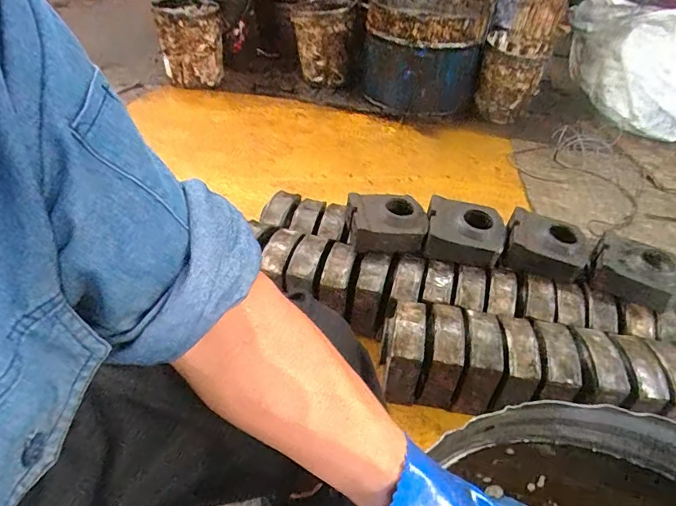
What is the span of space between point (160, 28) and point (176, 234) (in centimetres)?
253.3

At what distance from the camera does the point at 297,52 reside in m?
2.536

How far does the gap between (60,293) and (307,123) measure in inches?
76.54

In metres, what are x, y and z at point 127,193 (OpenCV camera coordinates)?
(-0.116, -0.032, 0.256)

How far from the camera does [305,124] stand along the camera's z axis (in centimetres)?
208.5

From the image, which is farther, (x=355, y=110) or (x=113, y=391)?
(x=355, y=110)

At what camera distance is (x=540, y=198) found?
180.0 centimetres

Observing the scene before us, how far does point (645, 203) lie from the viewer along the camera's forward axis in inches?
71.49

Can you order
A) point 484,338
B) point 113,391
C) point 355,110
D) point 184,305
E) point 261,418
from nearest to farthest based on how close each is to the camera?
point 184,305 < point 261,418 < point 113,391 < point 484,338 < point 355,110

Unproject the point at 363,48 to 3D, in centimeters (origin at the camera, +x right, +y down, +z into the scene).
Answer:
(14.3, -109.1, 242.4)

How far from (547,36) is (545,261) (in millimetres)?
1564

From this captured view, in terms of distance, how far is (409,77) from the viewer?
225.6 centimetres

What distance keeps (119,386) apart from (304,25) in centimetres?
243.5

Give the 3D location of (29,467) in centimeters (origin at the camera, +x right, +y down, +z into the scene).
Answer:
(-16.7, 11.6, 24.9)

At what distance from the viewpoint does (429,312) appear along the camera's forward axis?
3.177 ft

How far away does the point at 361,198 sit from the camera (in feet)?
3.732

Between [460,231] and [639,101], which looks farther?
[639,101]

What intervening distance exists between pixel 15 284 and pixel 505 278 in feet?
3.240

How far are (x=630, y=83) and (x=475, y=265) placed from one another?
177.4cm

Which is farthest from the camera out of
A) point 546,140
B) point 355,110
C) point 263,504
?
point 355,110

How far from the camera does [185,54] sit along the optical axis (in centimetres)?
240.2

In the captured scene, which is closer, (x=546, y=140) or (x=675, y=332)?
(x=675, y=332)

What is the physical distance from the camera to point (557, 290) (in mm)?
1011
